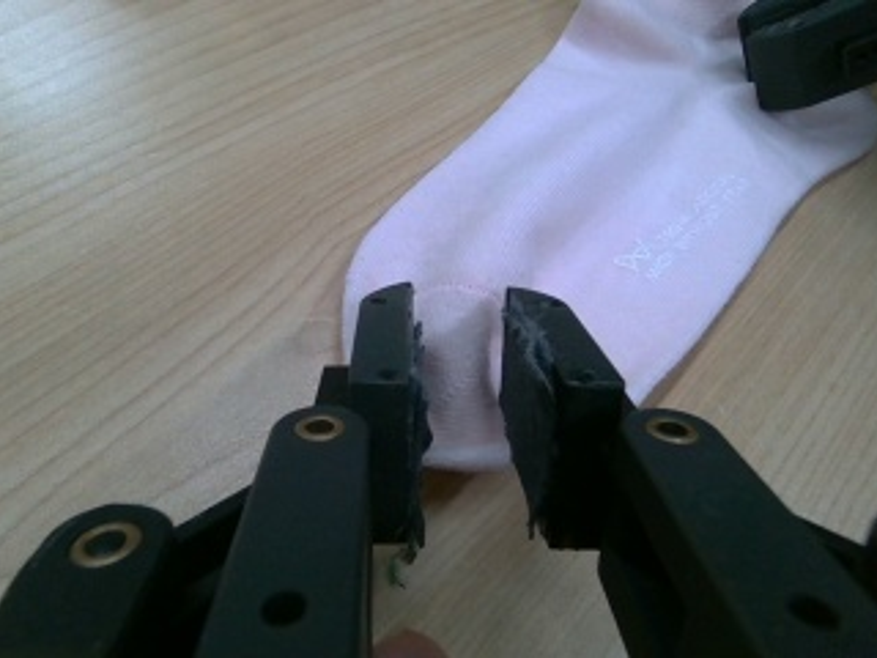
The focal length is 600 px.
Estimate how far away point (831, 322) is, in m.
0.141
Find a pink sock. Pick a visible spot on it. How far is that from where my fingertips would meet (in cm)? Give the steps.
Where the fingertips would meet: at (451, 368), depth ≈ 11.4 cm
Pink sock: at (612, 198), depth ≈ 14.4 cm
Forward = object depth - fingertip depth = 14.4 - 11.4 = 3.0 cm
Right of the fingertips ≈ 4.2 cm
Down from the fingertips ≈ -3.9 cm
Total distance = √(forward² + right² + down²) = √(3.0² + 4.2² + (-3.9)²) = 6.5 cm
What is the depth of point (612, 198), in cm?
14.4
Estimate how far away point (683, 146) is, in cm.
15.7
